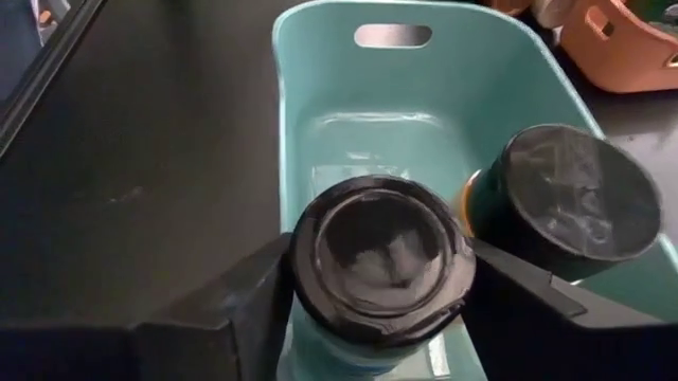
The teal tray near <319, 64> is how far from the camera?
[1] 8.3 in
[2] 15.1 in
1
Is it the case that point <349, 327> is closer to the camera than point <160, 197>?
[1] Yes
[2] No
1
Which one is more in the foreground, point <556, 83> or point <242, 170>?
[1] point <242, 170>
[2] point <556, 83>
2
Estimate how far from the lens point <111, 140> is.
[1] 17.7 in
[2] 8.9 in
2
How much farther into the scene does point <73, 74> lie than point <56, 153>?
[1] 2.7 in
[2] 1.4 in
[3] 5.4 in
2
